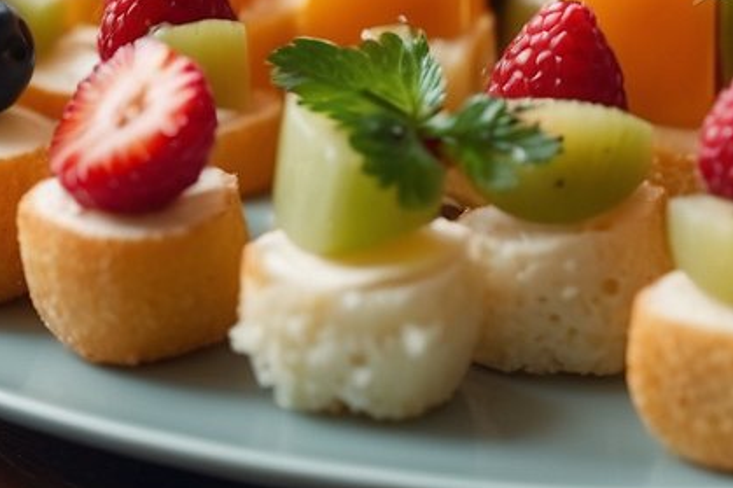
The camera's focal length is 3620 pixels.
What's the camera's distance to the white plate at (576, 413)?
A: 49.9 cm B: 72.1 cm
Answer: A
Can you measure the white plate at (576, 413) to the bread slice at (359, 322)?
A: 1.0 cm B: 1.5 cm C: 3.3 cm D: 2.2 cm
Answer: C
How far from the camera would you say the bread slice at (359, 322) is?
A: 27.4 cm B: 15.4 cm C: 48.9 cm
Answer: C
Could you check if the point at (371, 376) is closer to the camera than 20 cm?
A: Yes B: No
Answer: B
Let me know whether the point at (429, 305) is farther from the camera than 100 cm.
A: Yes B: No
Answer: B
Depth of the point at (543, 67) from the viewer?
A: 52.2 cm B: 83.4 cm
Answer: A
